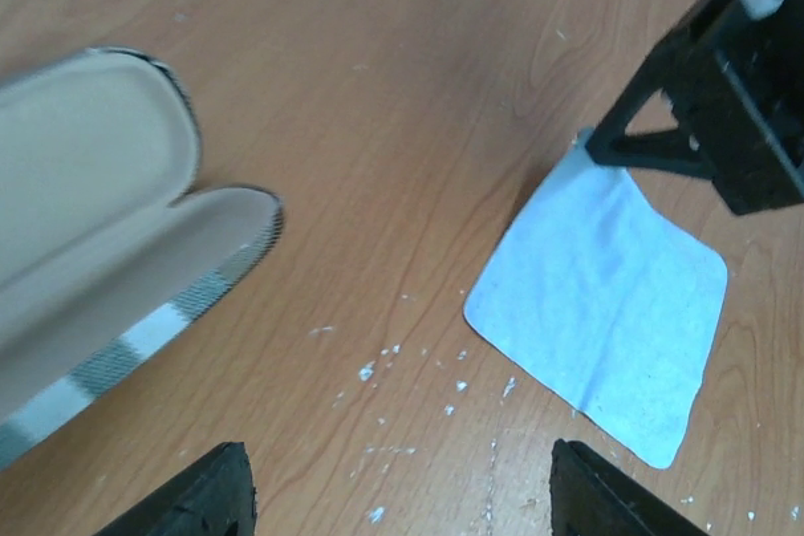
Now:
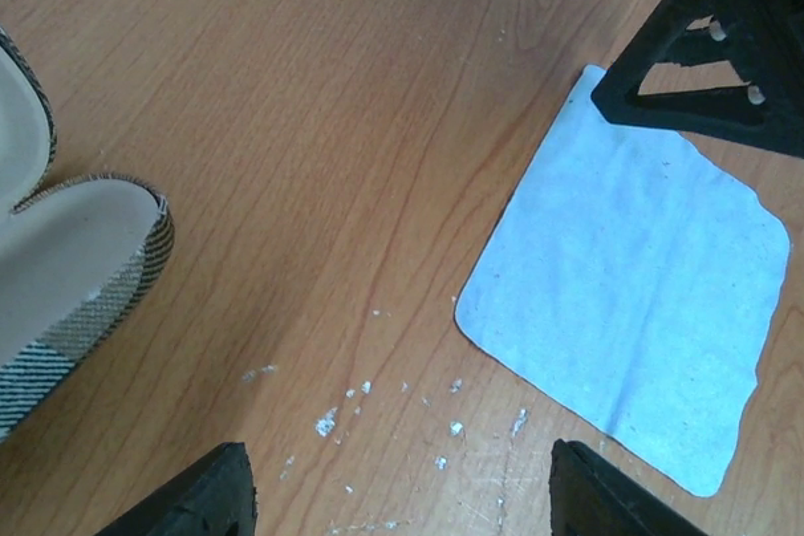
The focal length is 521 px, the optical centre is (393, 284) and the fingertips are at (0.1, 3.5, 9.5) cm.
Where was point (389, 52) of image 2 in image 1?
[419, 115]
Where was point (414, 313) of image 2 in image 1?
[432, 299]
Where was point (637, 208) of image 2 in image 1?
[607, 243]
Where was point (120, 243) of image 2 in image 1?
[239, 232]
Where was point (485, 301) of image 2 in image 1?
[486, 302]
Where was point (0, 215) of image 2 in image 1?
[159, 210]
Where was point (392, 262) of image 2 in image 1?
[417, 261]
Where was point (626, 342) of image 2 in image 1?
[596, 343]
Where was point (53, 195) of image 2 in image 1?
[197, 197]
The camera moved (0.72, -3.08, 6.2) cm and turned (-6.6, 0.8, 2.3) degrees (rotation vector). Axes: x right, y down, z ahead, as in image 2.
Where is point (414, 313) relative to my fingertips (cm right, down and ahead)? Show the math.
In image 1: (432, 299)
Lens distortion: small
Without the rotation = (432, 299) rotated by (6.6, -0.8, -2.3) degrees = (424, 237)
Shift in y = 237 - 313 = -76 px
Pixels from centre = 237 - 284 = -47 px
Depth = (focal length × move down - pixels from centre × move ahead) / shift = (521 × (-3.08) - (-47) × 6.2) / (-76) = (-1604.68 - (-291.4)) / (-76) = -1313.28 / (-76) = 17.3 cm
Right of the camera = (x - centre x) × depth / focal length = (414 - 393) × 17.3 / 521 = 0.7 cm
Down from the camera = (y - centre y) × depth / focal length = (313 - 284) × 17.3 / 521 = 1.0 cm
Offset = (right, down, depth) - fingertips = (0.7, 1.0, 17.3) - (0.1, 3.5, 9.5) = (0.6, -2.5, 7.8) cm
Between the fingers? no
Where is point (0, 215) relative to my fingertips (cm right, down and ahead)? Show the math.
In image 1: (159, 210)
Lens distortion: small
Without the rotation = (159, 210) rotated by (6.6, -0.8, -2.3) degrees = (141, 157)
Shift in x = 141 - 0 = 141 px
Pixels from centre = 141 - 393 = -252 px
Depth = (focal length × move right - pixels from centre × move ahead) / shift = (521 × 0.72 - (-252) × 6.2) / 141 = (375.12 - (-1562.4)) / 141 = 1937.52 / 141 = 13.7 cm
Right of the camera ≈ -10.5 cm
Down from the camera ≈ -1.8 cm
Offset = (right, down, depth) - fingertips = (-10.5, -1.8, 13.7) - (0.1, 3.5, 9.5) = (-10.6, -5.3, 4.2) cm
Between the fingers? no
